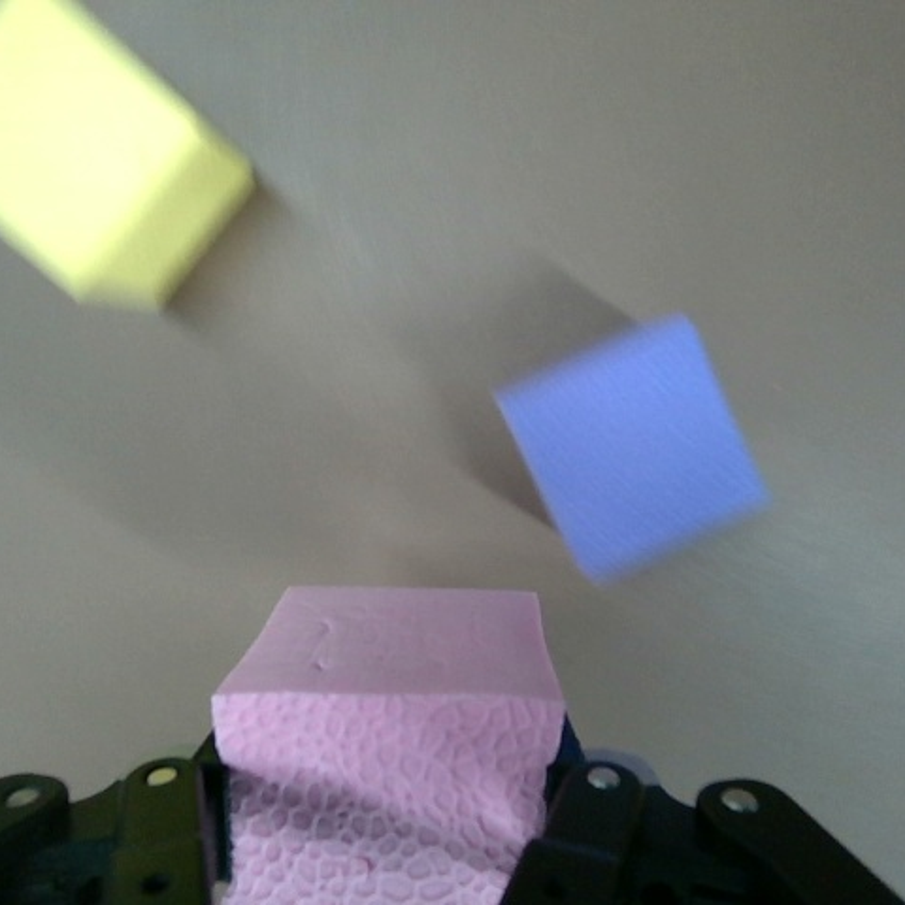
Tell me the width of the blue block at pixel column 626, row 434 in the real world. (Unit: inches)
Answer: 2.4 inches.
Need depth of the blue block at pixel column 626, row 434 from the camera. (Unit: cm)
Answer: 21.5 centimetres.
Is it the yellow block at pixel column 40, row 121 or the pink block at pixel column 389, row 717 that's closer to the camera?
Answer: The pink block.
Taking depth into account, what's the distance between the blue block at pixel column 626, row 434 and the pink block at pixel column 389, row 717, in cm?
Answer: 11.5 centimetres.
